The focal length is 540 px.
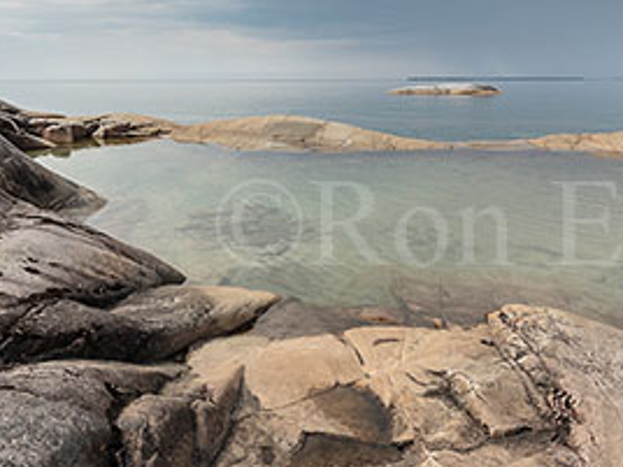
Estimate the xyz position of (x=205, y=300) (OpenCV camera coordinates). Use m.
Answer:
(-1.64, 0.97, 8.24)

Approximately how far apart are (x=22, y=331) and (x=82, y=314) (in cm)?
75

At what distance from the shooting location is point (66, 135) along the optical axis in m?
30.7

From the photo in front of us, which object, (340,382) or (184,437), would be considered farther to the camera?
(340,382)

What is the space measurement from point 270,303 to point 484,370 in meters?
4.18

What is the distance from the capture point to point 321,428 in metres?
5.79

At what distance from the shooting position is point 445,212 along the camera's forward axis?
55.3ft

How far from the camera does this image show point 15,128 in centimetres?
2638

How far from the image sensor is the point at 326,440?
565cm

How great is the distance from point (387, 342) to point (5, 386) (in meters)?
4.68

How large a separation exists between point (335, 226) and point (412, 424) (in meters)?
9.36

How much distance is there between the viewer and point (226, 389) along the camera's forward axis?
20.0ft

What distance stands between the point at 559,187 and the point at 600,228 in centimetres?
611

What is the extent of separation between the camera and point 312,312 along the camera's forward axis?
31.3 ft

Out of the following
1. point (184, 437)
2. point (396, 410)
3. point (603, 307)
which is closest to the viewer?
point (184, 437)

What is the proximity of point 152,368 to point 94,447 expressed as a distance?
175 centimetres

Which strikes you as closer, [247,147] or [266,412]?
[266,412]

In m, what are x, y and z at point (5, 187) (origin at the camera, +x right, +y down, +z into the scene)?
(-6.52, -1.05, 11.19)

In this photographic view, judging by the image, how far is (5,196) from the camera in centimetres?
923

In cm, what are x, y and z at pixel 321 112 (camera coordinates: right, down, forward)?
(103, -1486, 6344)

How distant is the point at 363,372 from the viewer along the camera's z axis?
673 centimetres

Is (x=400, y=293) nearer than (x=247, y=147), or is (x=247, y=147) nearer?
(x=400, y=293)

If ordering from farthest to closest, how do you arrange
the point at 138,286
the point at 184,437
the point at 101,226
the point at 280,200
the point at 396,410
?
the point at 280,200 → the point at 101,226 → the point at 138,286 → the point at 396,410 → the point at 184,437
